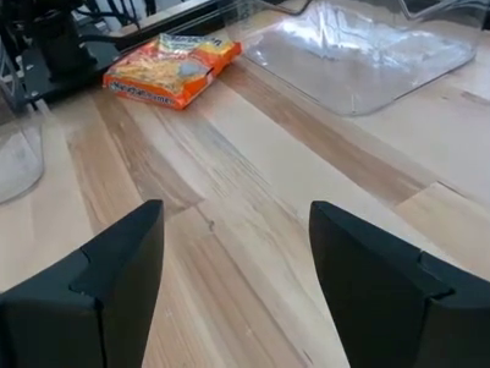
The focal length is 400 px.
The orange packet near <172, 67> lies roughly 14 in from the fingertips.
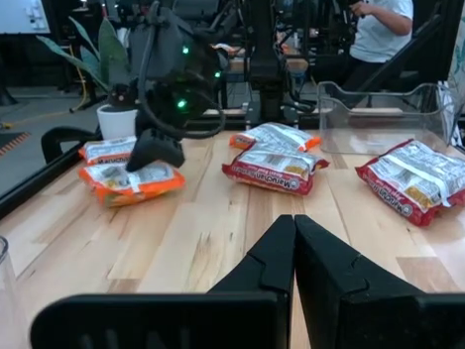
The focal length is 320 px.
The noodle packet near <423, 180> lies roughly 15 in from the fingertips.
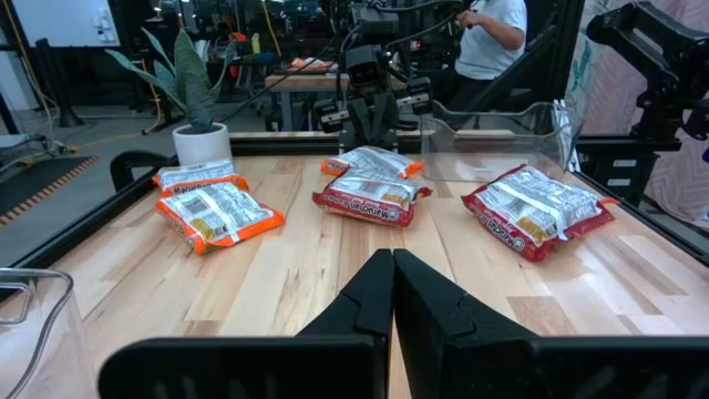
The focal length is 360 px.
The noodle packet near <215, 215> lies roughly 16 in from the fingertips.
